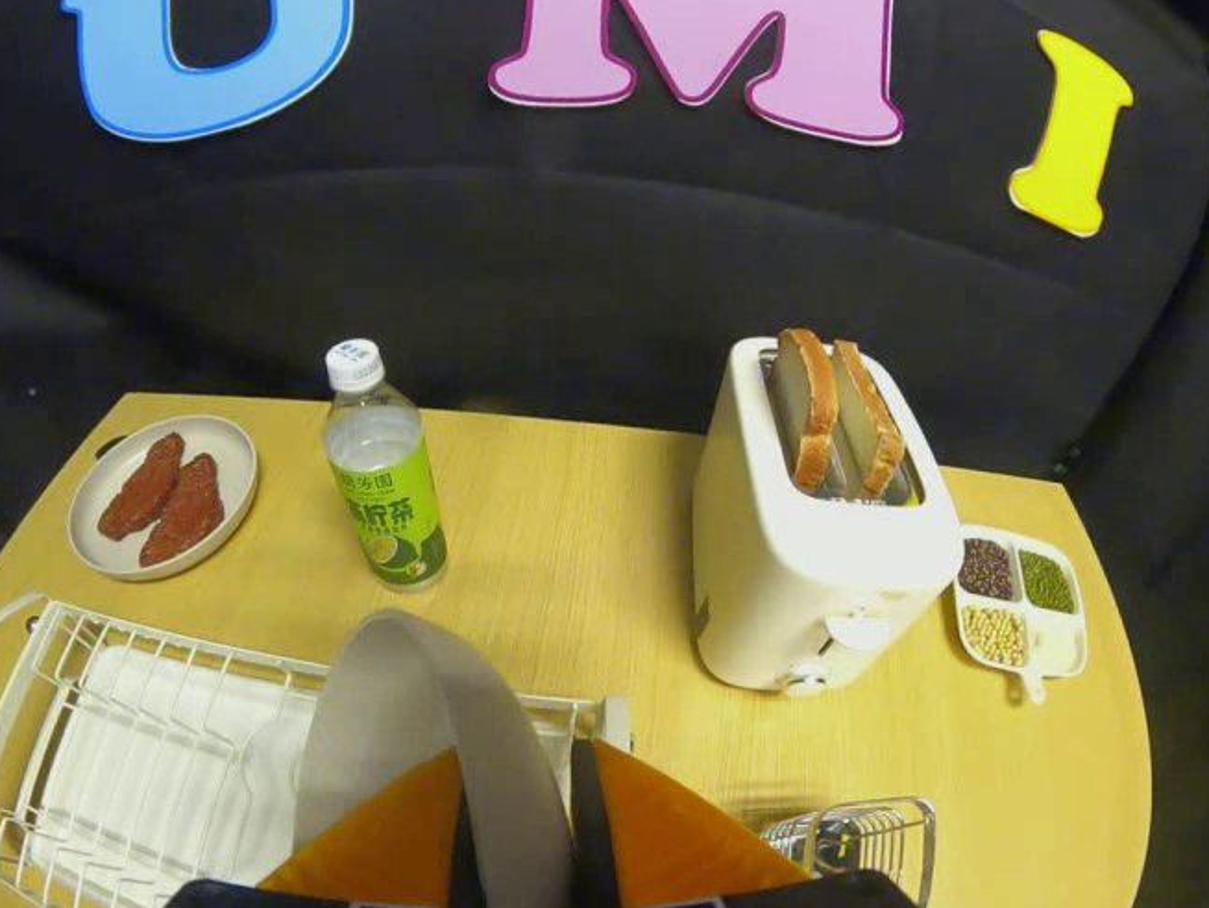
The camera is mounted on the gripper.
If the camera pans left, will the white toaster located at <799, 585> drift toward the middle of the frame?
no
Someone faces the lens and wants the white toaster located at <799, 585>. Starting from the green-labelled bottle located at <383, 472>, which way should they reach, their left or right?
left
